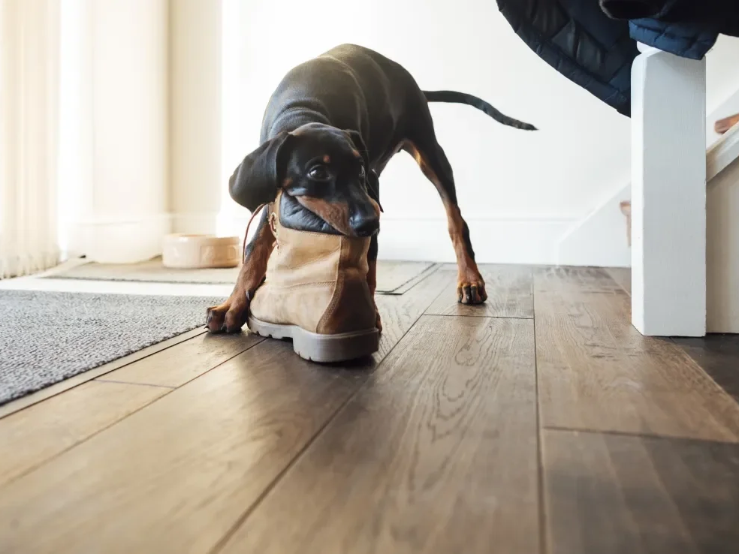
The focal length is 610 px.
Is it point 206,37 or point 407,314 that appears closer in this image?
point 407,314

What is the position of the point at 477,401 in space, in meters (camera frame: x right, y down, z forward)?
(0.13, 0.15, 0.74)

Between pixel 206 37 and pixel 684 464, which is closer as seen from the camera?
pixel 684 464

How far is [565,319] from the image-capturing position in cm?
131

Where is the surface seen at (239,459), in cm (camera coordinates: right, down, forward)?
(-12, 17, 56)

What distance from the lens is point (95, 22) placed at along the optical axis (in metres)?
2.57

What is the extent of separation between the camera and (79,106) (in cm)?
254

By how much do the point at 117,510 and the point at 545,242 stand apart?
243 cm

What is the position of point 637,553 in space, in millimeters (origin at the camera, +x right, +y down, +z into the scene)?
(179, 185, 407)

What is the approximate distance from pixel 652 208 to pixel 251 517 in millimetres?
939

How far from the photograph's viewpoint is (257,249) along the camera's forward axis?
1.15m

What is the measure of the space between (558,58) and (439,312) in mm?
596

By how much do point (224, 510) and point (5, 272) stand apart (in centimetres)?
198

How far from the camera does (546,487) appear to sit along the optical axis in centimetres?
50

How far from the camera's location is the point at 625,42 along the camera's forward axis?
3.92 ft

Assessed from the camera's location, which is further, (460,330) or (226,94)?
(226,94)

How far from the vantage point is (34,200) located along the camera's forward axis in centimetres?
223

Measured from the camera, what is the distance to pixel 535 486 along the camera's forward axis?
504 millimetres

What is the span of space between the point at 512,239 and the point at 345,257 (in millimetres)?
1900

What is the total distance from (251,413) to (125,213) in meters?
2.33

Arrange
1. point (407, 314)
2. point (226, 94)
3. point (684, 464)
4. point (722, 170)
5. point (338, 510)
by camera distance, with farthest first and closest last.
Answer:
point (226, 94), point (407, 314), point (722, 170), point (684, 464), point (338, 510)

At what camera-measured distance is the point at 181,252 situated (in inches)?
96.5

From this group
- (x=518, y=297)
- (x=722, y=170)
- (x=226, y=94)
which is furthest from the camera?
(x=226, y=94)
